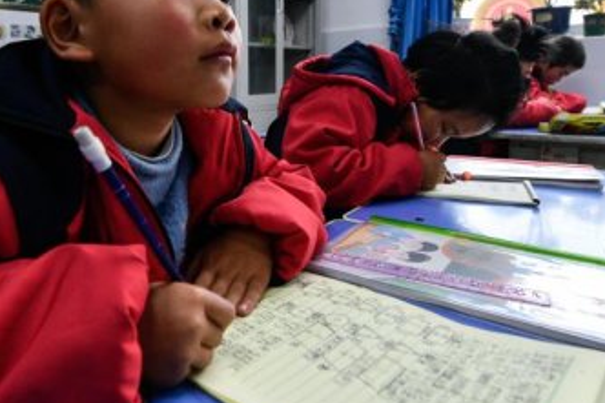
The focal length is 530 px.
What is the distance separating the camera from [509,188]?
3.80 feet

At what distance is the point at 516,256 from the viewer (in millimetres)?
721

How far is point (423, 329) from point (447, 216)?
1.64ft

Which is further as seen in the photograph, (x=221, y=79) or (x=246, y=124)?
(x=246, y=124)

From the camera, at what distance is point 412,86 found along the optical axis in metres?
1.25

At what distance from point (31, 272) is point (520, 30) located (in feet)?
8.38

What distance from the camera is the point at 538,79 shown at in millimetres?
2812

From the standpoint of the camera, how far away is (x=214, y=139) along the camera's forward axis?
726 millimetres

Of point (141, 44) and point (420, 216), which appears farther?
point (420, 216)

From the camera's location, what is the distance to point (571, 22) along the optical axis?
329cm

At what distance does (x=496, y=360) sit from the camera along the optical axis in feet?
1.52

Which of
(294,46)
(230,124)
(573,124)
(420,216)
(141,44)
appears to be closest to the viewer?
(141,44)

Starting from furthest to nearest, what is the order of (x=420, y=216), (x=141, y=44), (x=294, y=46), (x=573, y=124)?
(x=294, y=46) > (x=573, y=124) > (x=420, y=216) > (x=141, y=44)

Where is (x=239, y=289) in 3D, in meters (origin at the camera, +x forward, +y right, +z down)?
(0.57, -0.07, 0.09)

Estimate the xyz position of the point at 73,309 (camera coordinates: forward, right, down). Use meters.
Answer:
(0.36, -0.16, 0.07)

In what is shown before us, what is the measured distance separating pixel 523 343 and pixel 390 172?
61 cm

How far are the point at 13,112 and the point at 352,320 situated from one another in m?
0.37

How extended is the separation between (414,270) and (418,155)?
51 cm

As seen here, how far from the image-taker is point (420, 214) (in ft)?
3.25

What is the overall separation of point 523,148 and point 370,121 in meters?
1.40

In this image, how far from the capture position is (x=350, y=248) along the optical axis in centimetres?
74

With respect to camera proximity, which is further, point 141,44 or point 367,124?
point 367,124

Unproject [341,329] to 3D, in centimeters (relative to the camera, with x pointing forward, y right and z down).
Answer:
(51, 3, 11)
